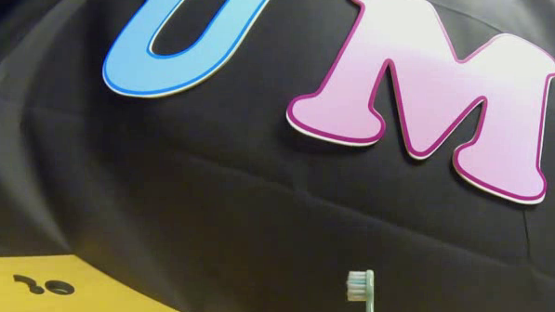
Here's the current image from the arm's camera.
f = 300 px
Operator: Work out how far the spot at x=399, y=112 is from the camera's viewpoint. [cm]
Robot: 33.5cm
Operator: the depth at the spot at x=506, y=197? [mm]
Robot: 281mm
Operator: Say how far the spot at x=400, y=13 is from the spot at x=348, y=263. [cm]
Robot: 40.8cm
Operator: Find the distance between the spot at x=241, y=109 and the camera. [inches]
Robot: 15.4in
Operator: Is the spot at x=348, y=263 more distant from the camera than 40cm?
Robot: No
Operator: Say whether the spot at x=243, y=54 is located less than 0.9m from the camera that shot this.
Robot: Yes
